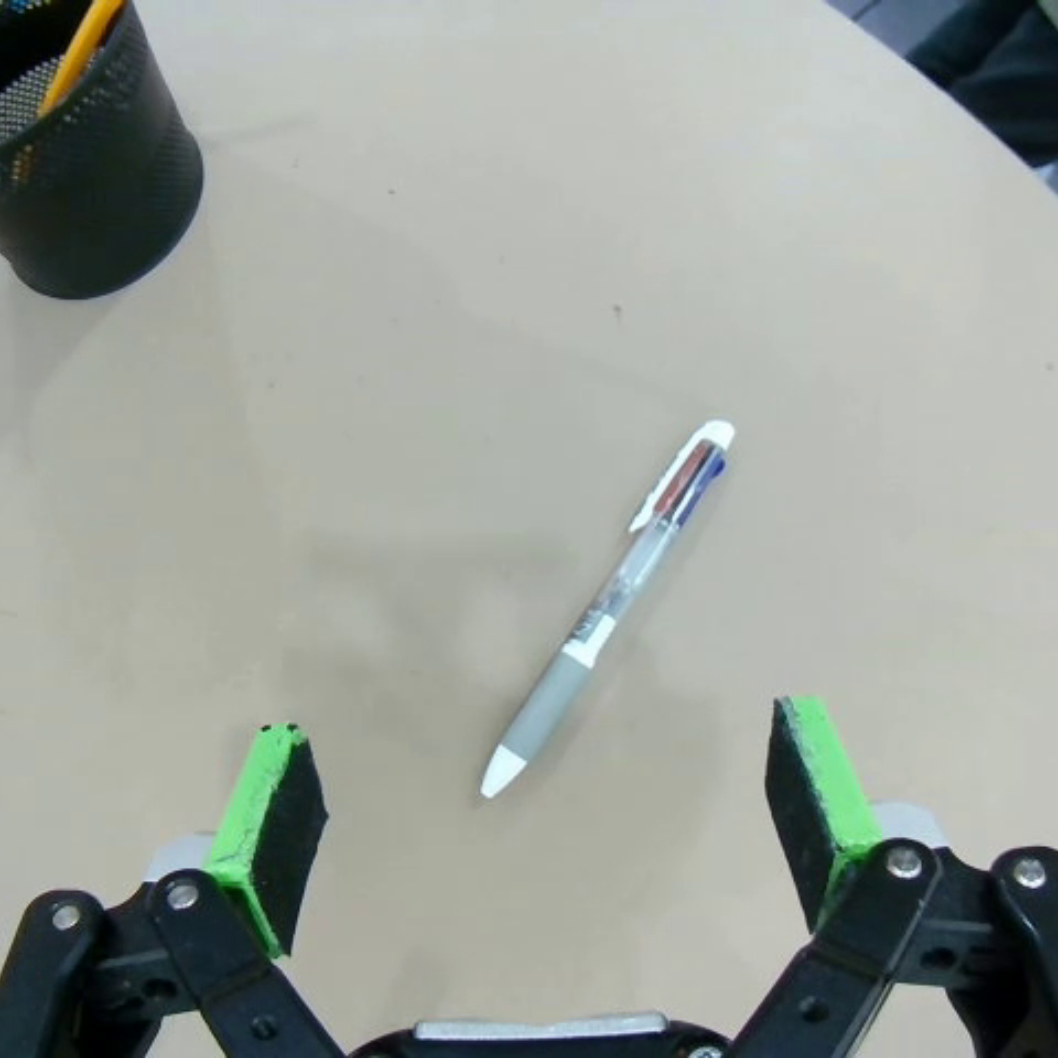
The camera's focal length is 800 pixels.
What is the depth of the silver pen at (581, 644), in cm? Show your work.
Actual size ≈ 14.2 cm
Endpoints: (483, 796), (725, 422)
Size in the image = √((725 - 483)² + (796 - 422)²) = 445 px
Distance = focal length · actual size / size in the image = 800 · 14.2 / 445 = 25.5 cm
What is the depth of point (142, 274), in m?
0.240
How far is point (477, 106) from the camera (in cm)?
26.2
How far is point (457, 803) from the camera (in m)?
0.240
